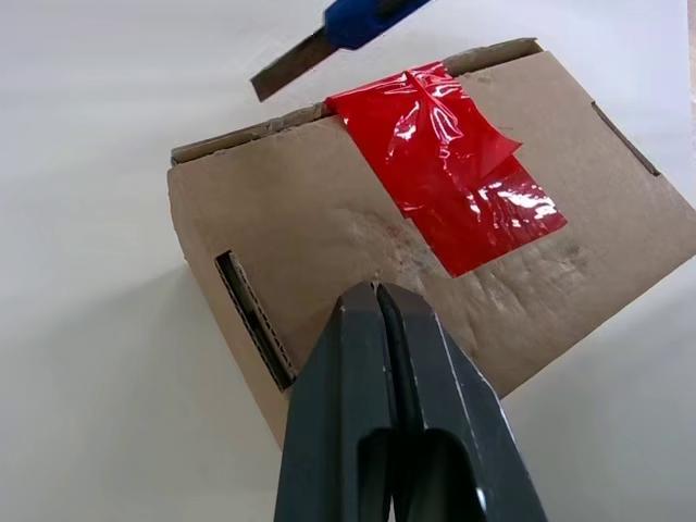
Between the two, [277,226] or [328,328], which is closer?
[328,328]

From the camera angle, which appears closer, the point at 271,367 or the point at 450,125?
the point at 271,367

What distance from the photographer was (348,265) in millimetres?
107

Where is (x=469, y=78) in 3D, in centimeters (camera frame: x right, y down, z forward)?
(4.2, -6.3, 14.6)

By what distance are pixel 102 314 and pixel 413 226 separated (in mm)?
102

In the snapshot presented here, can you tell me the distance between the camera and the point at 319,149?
12.1 centimetres

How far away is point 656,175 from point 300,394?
0.14 metres

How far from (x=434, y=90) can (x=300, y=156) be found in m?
0.05

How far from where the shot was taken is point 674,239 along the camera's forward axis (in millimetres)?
132

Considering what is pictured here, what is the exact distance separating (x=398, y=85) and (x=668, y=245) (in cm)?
9.8

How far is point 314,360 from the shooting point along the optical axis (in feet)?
0.23

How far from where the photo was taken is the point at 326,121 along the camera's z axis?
0.13 meters

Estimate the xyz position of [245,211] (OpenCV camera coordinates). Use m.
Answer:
(-0.025, -0.013, 0.107)

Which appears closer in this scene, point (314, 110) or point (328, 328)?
point (328, 328)

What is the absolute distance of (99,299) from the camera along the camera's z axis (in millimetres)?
138

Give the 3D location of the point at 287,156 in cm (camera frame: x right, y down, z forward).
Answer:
(-1.6, -2.9, 11.8)

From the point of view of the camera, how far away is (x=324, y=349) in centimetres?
7.0

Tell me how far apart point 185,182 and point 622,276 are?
0.12 meters

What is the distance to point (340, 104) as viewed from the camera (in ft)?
0.42

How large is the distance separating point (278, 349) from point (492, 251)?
63 mm

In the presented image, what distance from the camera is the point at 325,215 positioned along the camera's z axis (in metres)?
0.11
